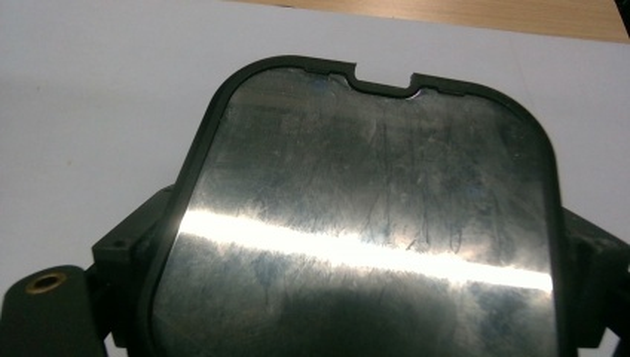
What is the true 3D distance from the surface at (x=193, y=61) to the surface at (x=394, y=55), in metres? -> 0.118
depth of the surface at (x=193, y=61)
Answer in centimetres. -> 19.0
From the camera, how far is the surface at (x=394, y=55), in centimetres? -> 19.0
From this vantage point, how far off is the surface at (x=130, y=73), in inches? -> 7.3
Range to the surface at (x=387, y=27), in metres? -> 0.201
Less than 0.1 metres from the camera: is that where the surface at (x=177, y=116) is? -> no
